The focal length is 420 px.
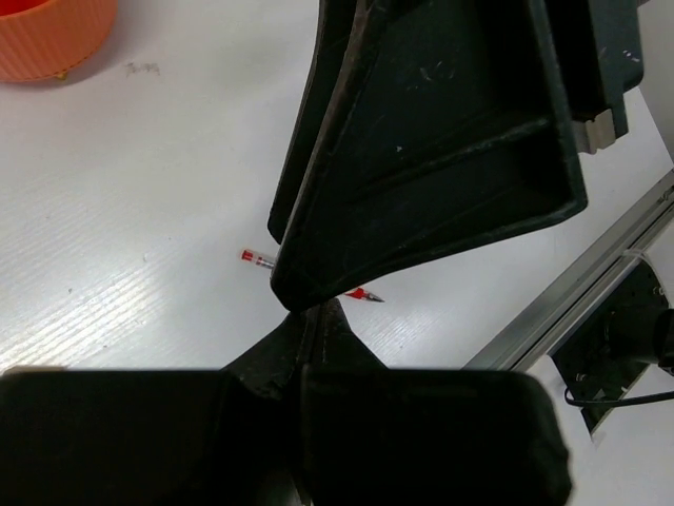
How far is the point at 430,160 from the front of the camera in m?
0.099

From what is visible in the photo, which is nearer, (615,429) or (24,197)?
(24,197)

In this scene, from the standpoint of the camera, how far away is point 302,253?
0.109 metres

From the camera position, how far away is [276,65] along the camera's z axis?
36.8cm

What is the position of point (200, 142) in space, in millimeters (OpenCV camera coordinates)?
(-113, -94, 341)

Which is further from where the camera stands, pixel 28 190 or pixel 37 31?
pixel 28 190

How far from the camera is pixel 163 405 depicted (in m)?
0.033

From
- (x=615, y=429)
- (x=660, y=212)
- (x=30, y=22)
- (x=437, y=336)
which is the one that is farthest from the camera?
(x=660, y=212)

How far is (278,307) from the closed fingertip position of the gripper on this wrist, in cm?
21.3

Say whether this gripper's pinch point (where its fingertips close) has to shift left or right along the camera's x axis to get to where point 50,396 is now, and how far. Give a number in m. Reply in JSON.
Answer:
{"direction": "left", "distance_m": 0.017}

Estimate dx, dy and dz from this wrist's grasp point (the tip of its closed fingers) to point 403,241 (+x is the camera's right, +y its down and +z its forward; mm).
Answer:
(24, -21, -39)

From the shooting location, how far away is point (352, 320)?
380 mm

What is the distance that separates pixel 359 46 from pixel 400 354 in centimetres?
34.5

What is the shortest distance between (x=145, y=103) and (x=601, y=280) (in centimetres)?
53.8

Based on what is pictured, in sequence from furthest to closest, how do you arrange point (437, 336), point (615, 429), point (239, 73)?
point (615, 429), point (437, 336), point (239, 73)

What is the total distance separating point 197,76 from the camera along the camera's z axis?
34.3cm

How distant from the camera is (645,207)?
1.806 ft

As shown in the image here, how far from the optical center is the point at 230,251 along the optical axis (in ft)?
1.128

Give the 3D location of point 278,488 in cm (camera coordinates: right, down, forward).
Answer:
(-1.0, 3.9, 6.8)

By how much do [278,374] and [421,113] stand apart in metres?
0.066

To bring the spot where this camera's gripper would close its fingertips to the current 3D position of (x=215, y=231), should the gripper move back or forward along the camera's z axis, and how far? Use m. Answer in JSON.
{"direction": "forward", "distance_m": 0.191}

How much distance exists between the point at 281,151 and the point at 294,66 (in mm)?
81

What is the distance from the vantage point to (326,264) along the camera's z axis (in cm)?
11.1

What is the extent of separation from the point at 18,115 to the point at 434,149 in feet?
1.081

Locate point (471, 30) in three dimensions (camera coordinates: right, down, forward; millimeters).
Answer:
(29, -49, 89)

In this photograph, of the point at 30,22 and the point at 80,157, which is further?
the point at 80,157

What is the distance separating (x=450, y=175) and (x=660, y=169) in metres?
0.626
